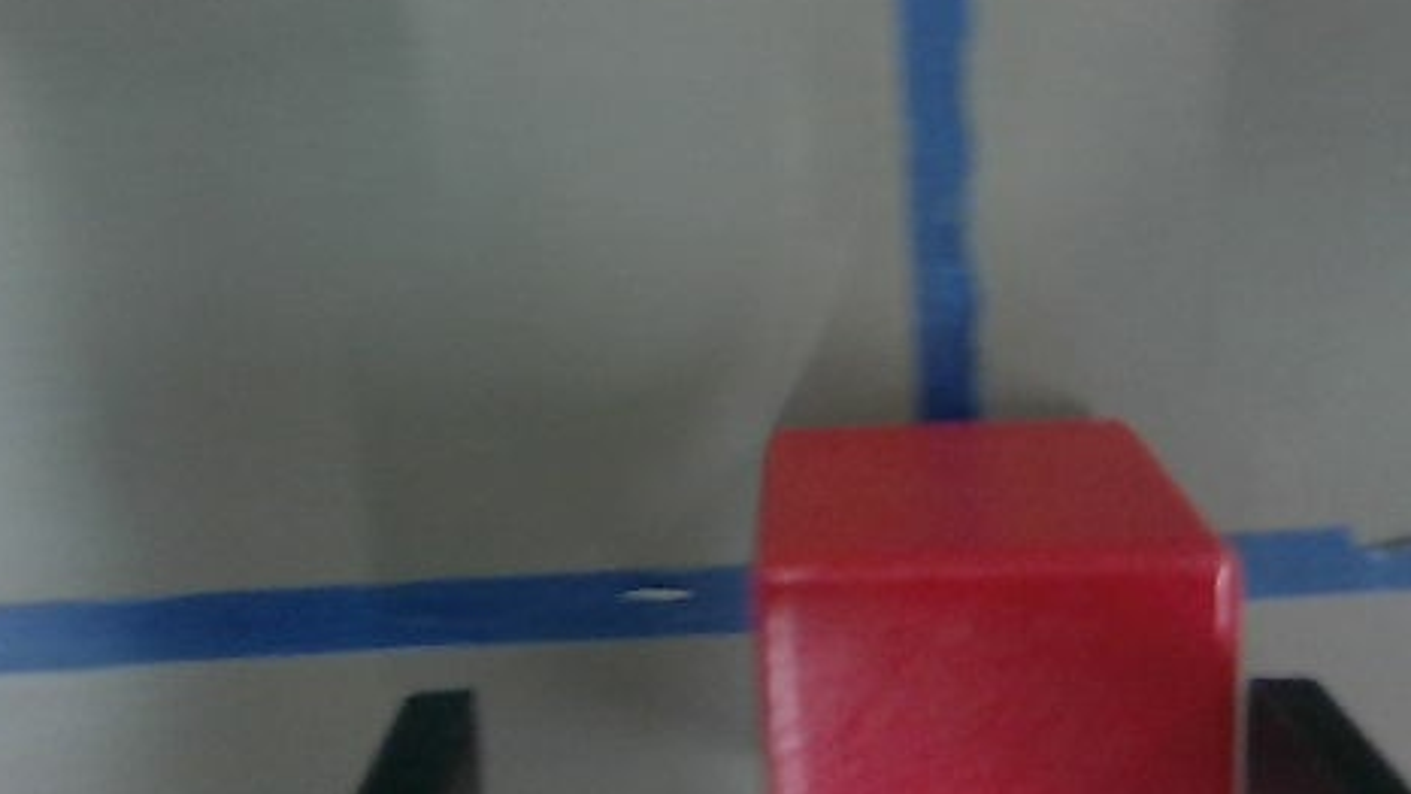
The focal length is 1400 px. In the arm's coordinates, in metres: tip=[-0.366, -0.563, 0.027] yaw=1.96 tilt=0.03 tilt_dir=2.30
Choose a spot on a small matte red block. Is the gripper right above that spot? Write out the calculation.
Small matte red block: at (1000, 607)
Going straight down, the gripper lands at: (852, 730)
Gap right in the image ≈ 0.015 m
Gap up in the image ≈ 0.020 m
Image right, in the arm's axes = (cos(yaw), sin(yaw)) = (cos(1.96), sin(1.96)) = (-0.379, 0.925)
Image up, in the arm's axes = (-sin(yaw), cos(yaw)) = (-0.925, -0.379)
Move = gap right × image right + gap up × image up = 0.015 × (-0.379, 0.925) + 0.020 × (-0.925, -0.379) = (-0.024, 0.006) m
Target = tip + move = (-0.366, -0.563) + (-0.024, 0.006) = (-0.390, -0.557) m
Length of the move = √((-0.024)² + 0.006²) = 0.025 m
Lined up (within 0.02 m)? 0.025 ≥ 0.02, so no
